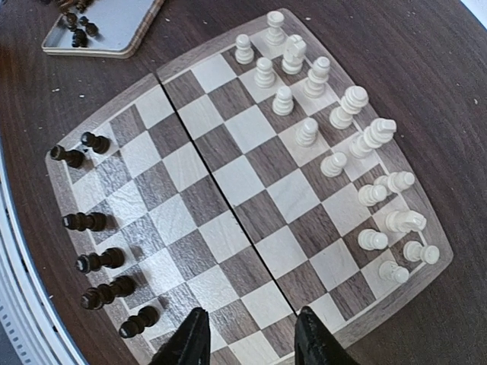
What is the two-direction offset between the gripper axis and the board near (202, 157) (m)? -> left 0.037 m / up 0.024 m
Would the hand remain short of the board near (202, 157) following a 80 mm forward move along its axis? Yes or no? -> yes
